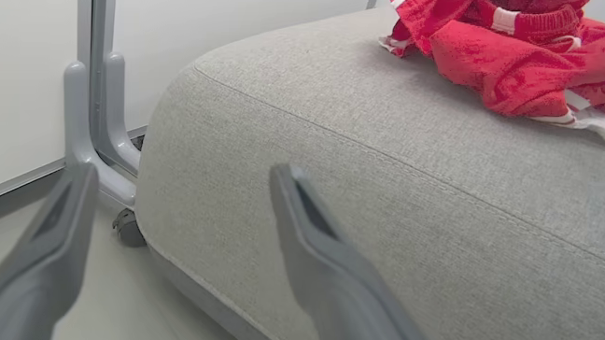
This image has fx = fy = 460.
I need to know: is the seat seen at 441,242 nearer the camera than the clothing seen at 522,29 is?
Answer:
yes
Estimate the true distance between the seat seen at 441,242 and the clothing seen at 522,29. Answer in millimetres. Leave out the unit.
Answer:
202
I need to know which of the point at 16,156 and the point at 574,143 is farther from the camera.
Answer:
point at 16,156
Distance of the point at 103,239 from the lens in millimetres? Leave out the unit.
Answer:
673
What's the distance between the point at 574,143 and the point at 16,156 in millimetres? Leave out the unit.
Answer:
654
